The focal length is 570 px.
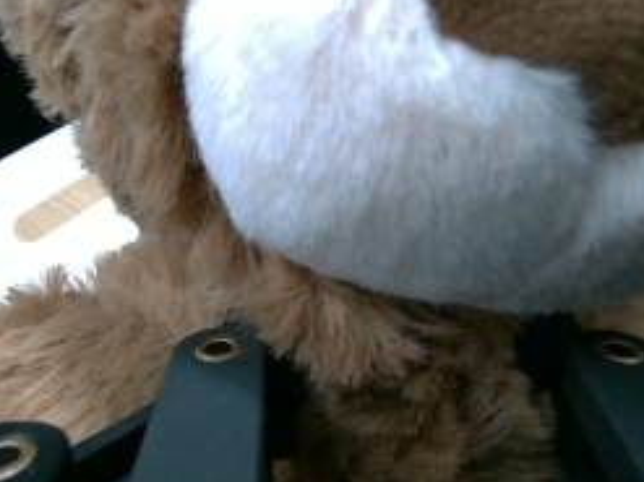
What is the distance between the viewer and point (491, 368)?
78mm

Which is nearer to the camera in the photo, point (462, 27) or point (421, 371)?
point (462, 27)

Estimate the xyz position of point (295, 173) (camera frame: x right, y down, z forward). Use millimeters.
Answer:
(-3, -8, 64)

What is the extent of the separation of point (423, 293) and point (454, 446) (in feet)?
0.075

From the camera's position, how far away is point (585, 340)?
0.077 m

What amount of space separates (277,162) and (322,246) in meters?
0.012

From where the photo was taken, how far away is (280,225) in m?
0.069

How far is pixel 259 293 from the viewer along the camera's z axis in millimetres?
79

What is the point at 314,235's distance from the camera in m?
0.068

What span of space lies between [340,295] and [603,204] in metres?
0.034

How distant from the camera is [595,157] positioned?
0.183ft

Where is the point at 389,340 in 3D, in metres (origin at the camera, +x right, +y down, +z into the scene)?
(0.009, 0.013, 0.076)

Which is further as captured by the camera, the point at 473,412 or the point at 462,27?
the point at 473,412

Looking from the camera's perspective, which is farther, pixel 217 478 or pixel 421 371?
pixel 421 371

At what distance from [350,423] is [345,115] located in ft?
0.136

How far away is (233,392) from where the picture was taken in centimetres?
6.8

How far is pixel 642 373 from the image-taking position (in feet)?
0.227

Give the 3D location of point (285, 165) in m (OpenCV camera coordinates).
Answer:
(-0.004, -0.009, 0.064)

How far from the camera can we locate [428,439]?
0.076 metres

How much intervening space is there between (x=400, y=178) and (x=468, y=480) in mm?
45

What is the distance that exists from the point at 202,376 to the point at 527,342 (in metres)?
0.044
